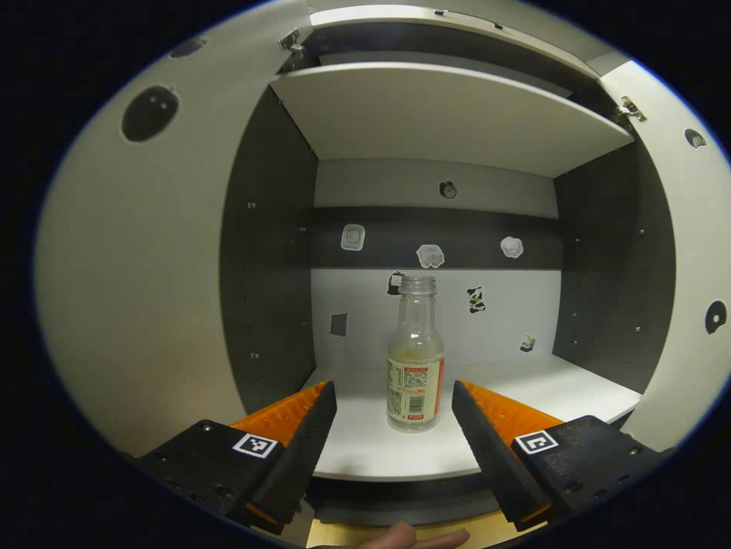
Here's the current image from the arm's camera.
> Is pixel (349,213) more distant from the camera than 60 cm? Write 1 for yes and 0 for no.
0
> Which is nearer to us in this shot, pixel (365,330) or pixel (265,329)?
Pixel (265,329).
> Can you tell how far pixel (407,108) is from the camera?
~23.8 cm.
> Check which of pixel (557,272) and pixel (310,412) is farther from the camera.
Pixel (557,272).
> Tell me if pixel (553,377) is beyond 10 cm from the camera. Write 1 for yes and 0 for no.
1
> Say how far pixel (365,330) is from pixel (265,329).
~20.4 cm.
